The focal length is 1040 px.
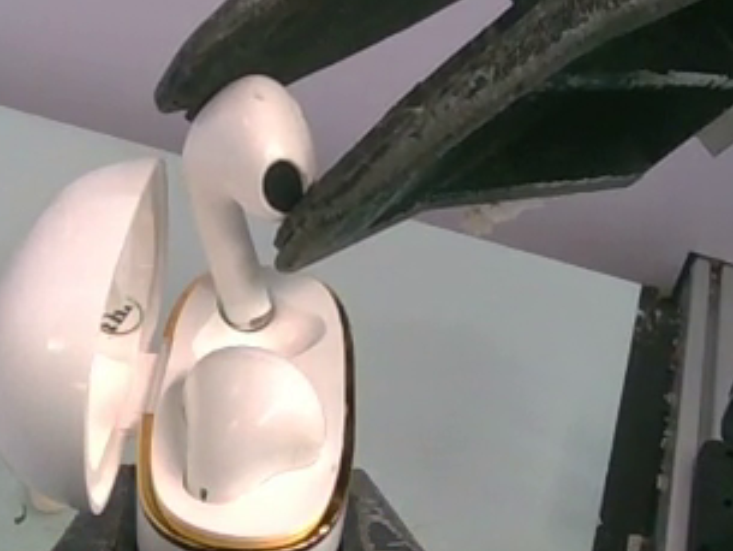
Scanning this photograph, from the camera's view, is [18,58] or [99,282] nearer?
[99,282]

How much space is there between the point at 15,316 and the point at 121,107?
0.748 meters

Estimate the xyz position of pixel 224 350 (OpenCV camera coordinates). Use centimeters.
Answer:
(-1.5, 0.8, 10.9)

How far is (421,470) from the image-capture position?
0.526 metres

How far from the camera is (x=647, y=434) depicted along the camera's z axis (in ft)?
1.929

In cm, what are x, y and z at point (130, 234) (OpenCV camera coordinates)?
(-2.6, -0.4, 11.2)

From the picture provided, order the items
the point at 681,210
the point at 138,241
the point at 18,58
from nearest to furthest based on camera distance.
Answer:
the point at 138,241 < the point at 681,210 < the point at 18,58

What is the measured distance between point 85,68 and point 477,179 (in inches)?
28.27

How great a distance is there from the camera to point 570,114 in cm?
15.5

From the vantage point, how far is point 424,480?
0.520 meters

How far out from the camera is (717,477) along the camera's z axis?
20.69 inches

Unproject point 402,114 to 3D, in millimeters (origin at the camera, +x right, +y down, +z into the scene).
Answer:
(4, -18, 118)

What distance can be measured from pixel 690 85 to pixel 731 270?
627 millimetres

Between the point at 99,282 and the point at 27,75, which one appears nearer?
the point at 99,282

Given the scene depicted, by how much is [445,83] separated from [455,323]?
0.527 meters

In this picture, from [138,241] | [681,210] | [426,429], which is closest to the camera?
[138,241]

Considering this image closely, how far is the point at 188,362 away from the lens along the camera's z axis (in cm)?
11.3

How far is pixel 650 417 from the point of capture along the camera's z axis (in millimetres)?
602

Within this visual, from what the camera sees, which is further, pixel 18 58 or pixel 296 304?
pixel 18 58

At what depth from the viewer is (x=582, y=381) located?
2.016 ft

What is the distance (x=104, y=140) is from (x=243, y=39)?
680 millimetres

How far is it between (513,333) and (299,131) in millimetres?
535

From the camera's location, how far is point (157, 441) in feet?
0.339
